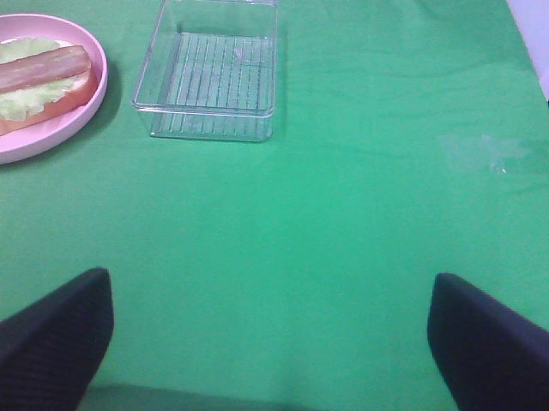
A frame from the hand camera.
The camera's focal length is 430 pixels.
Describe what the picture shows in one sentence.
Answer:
A gripper's two dark fingers reach over a green surface with an empty wire basket and, at the upper left, a pink plate holding what looks like a sandwich.
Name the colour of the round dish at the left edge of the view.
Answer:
Pink
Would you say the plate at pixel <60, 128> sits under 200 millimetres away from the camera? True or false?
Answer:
False.
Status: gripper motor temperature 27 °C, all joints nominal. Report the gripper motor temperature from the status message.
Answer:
27 °C
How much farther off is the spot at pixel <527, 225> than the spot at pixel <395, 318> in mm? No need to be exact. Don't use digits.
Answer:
Fifty-six millimetres.
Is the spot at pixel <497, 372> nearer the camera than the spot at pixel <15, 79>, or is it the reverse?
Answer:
The spot at pixel <497, 372>.
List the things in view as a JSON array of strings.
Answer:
["plate", "sandwich-like food", "wire basket", "green surface", "gripper fingers"]
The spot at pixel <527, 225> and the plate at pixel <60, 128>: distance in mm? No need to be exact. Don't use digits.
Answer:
Four hundred thirty-seven millimetres.
